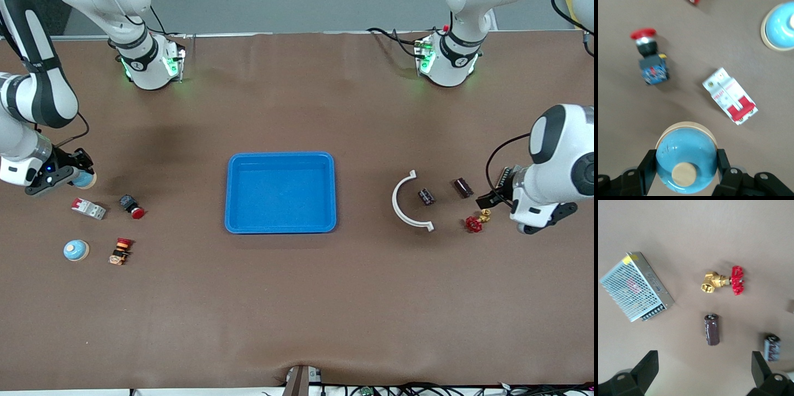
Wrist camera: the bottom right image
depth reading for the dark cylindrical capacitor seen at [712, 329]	33 centimetres
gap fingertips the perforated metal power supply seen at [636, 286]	23 centimetres
